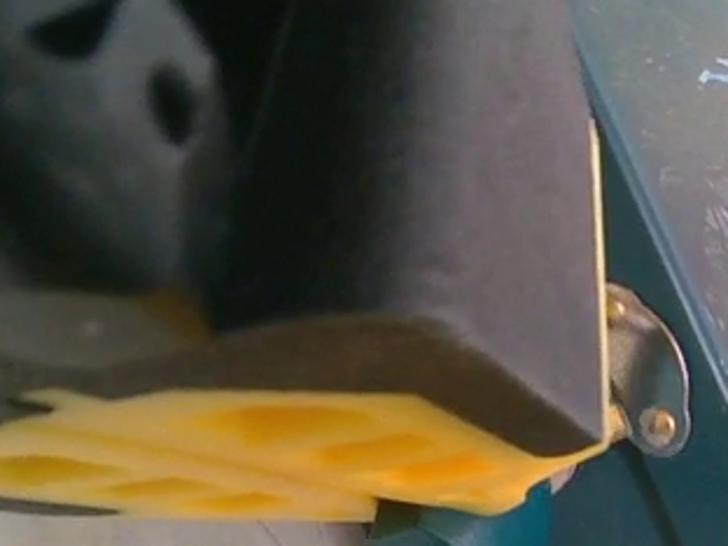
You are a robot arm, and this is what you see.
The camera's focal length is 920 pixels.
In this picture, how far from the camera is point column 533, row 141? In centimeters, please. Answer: 5.0 cm
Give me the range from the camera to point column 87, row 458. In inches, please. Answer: 2.0 in
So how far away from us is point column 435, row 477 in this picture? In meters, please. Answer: 0.067 m
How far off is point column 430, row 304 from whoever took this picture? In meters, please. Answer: 0.036 m
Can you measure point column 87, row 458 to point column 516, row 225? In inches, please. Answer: 1.1 in
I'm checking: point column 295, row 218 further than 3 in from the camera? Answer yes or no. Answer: No
